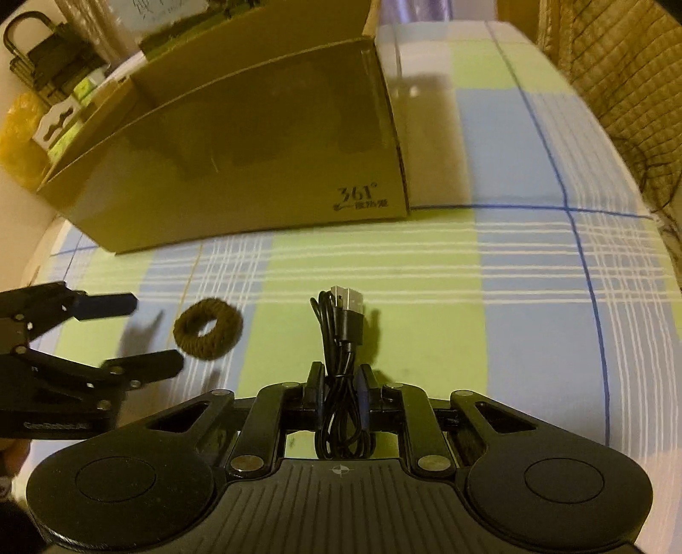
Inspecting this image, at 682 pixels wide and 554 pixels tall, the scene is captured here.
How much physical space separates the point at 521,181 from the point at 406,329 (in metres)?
0.147

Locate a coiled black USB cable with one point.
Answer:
[341, 323]

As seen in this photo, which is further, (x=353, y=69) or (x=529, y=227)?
(x=529, y=227)

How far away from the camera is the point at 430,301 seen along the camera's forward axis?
0.600 feet

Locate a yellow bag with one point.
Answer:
(18,141)

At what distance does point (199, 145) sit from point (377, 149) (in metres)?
0.102

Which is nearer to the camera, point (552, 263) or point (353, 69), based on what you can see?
point (353, 69)

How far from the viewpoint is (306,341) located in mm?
193

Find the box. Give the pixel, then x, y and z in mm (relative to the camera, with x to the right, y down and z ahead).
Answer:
(239, 162), at (-61, -80, 173)

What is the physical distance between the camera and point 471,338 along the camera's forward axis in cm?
16.6

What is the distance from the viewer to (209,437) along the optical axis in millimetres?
68

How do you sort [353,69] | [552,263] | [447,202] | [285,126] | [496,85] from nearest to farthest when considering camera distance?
[353,69] < [285,126] < [552,263] < [447,202] < [496,85]

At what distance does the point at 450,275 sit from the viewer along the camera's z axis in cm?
18.7

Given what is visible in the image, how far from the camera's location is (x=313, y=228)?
0.232 meters

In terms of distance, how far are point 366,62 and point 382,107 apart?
0.027 metres

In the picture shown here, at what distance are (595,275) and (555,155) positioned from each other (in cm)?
11.5

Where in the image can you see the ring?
(208, 328)

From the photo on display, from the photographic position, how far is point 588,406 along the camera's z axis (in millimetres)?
127

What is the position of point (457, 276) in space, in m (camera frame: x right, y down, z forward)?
(0.071, -0.012, 0.185)

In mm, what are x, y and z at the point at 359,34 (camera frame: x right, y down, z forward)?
(19, -267, 245)

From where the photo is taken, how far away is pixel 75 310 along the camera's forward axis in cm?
17.1
